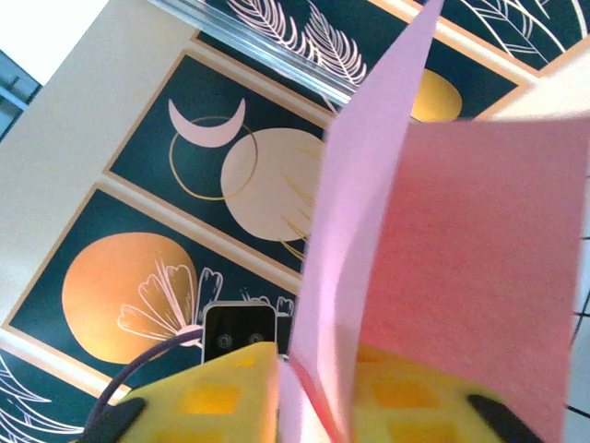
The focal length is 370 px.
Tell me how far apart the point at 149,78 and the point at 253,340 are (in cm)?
76.8

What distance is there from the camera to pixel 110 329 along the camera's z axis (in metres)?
0.73

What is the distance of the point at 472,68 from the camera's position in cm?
60.2

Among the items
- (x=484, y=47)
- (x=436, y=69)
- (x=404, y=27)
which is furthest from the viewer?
(x=436, y=69)

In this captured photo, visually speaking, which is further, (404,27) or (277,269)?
(277,269)

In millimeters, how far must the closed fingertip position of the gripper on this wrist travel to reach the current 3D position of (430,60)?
670

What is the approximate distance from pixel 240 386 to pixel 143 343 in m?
0.76

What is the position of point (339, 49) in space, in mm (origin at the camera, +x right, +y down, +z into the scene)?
(90, -350, 721)

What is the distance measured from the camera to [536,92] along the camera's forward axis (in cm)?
57.5

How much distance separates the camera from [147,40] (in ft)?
2.68

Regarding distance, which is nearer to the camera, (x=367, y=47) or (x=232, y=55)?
(x=367, y=47)

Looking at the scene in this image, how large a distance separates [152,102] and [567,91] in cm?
77.2

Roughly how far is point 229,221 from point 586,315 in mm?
604

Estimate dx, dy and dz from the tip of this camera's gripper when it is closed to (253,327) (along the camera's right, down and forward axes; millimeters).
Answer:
(-27, 27, 127)

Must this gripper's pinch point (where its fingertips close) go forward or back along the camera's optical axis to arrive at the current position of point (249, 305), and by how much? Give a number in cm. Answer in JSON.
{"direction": "forward", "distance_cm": 13.0}

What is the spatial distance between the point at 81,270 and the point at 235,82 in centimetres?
51.9

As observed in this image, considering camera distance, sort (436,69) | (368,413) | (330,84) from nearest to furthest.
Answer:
1. (368,413)
2. (436,69)
3. (330,84)

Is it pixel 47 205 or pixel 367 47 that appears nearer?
pixel 367 47

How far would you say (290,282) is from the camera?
29.97 inches

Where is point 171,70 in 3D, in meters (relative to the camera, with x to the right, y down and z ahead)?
(-0.275, -0.347, 0.811)

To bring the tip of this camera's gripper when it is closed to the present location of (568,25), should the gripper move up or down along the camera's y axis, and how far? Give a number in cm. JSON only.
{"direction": "up", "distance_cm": 29.2}

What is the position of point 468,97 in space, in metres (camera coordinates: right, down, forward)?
(0.319, -0.235, 0.663)

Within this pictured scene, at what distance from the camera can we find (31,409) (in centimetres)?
71.0

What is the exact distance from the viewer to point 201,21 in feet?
2.63

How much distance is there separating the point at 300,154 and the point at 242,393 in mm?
768

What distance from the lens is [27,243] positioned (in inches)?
28.99

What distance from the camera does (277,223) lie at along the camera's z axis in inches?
30.75
